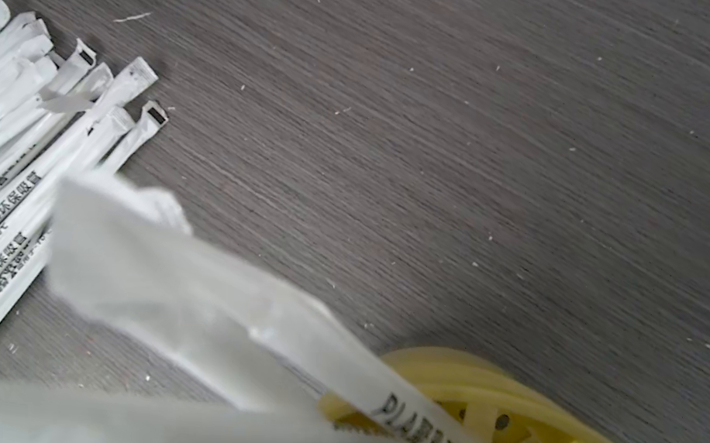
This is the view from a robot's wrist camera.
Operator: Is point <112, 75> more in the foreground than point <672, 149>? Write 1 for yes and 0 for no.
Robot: 0
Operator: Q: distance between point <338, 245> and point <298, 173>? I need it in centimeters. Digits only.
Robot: 4.2
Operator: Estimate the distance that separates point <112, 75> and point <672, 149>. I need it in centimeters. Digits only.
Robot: 29.9
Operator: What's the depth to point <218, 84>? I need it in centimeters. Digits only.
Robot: 28.5
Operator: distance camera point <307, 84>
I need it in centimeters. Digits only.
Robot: 27.8
